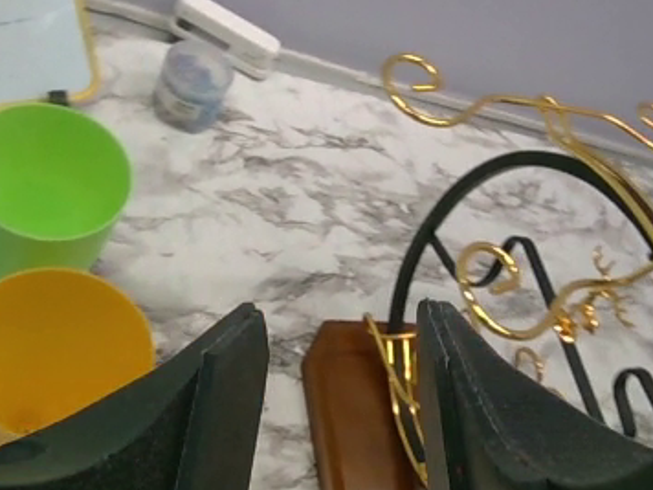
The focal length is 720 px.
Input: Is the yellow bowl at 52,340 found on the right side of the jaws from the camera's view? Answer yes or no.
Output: no
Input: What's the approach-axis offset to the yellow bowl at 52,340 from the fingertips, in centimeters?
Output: 10.2 centimeters
